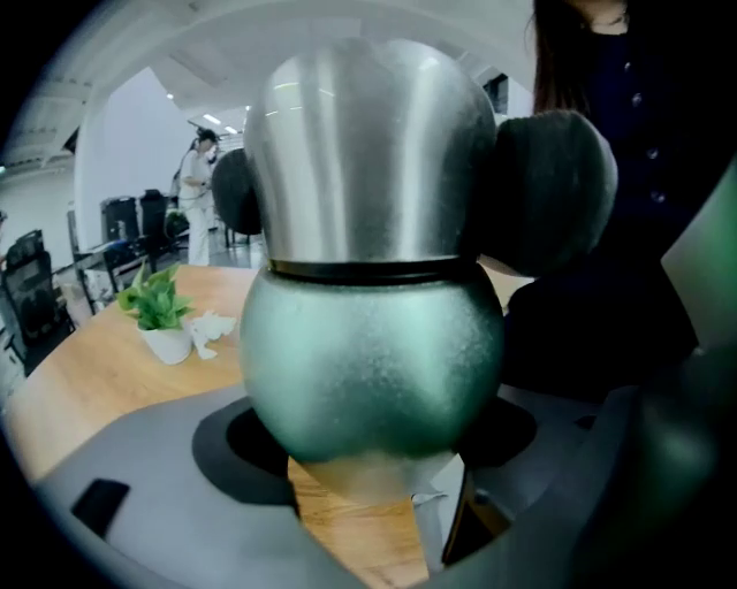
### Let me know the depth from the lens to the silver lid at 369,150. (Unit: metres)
0.033 meters.

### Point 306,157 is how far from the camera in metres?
0.033 meters.

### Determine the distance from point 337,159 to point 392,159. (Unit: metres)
0.013 meters.

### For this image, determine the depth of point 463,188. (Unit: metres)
0.039 meters.

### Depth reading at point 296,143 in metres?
0.032 meters.

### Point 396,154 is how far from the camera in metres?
0.032 meters.

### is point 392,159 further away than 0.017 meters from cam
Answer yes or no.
Yes.

